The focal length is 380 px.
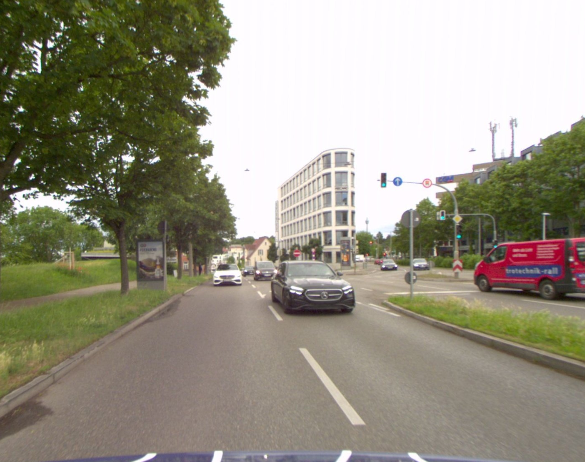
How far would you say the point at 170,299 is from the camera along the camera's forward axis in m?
13.9

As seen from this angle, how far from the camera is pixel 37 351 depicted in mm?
5641

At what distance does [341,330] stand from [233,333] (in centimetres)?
272

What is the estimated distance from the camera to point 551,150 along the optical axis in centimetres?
4502

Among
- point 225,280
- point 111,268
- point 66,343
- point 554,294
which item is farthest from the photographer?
point 111,268

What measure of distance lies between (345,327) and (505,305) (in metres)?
7.19

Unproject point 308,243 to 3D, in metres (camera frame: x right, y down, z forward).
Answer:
(2.42, 2.63, 78.98)

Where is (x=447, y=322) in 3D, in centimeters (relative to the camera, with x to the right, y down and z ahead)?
(351, 220, 975)

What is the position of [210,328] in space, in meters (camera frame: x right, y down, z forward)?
(-2.07, 2.37, 8.93)

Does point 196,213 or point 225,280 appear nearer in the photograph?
point 225,280

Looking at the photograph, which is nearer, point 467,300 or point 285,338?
point 285,338

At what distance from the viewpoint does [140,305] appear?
35.9 ft

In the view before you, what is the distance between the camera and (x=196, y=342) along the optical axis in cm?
733

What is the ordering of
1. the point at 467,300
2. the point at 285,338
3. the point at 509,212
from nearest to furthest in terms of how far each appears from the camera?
1. the point at 285,338
2. the point at 467,300
3. the point at 509,212

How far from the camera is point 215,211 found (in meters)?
27.9

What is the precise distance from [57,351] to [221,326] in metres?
5.06

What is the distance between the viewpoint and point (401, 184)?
24729mm

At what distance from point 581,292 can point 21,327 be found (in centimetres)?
1500

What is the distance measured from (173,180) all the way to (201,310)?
5.29 meters

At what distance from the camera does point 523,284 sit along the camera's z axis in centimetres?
1472

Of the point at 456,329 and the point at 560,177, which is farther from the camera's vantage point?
the point at 560,177

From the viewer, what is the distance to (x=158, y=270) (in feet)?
54.9

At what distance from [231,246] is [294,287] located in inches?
1627
